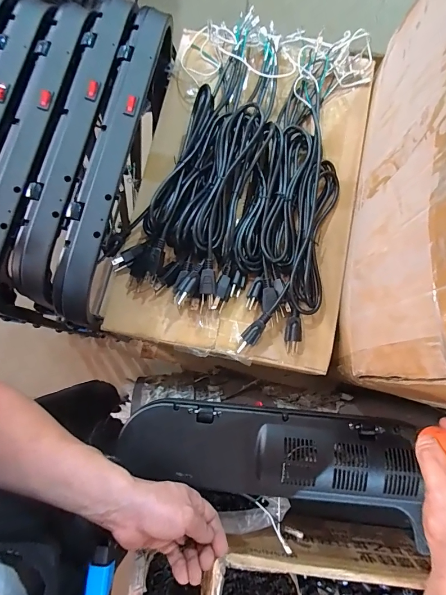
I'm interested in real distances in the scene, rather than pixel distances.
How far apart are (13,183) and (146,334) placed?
0.856 ft

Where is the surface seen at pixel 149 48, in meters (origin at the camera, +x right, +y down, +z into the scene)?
(-0.099, -0.335, 0.456)

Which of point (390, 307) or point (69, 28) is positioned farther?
point (69, 28)

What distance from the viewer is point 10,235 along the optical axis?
1.402ft

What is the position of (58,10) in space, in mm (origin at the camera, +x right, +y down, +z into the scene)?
(-235, -408, 482)

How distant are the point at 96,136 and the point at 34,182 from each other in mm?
99

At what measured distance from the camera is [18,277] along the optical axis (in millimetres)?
450

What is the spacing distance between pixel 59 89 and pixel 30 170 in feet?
0.393

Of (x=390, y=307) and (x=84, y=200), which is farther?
(x=84, y=200)

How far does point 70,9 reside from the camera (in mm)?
486

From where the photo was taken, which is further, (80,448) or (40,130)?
(40,130)

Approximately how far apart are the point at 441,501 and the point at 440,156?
0.317 meters

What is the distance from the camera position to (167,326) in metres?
0.502

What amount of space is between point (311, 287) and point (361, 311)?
8.4cm

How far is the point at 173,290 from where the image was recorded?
0.512 meters

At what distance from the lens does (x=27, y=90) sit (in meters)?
0.451

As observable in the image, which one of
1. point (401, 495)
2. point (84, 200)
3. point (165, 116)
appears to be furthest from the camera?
point (165, 116)

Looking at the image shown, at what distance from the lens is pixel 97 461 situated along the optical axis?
396 mm

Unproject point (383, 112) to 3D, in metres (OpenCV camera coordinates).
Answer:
(0.235, -0.271, 0.496)

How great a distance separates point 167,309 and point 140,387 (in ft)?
0.503

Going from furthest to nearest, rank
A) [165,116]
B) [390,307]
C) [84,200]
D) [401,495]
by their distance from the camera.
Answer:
1. [165,116]
2. [401,495]
3. [84,200]
4. [390,307]

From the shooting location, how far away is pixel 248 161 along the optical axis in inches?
20.08

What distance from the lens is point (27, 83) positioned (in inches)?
18.13
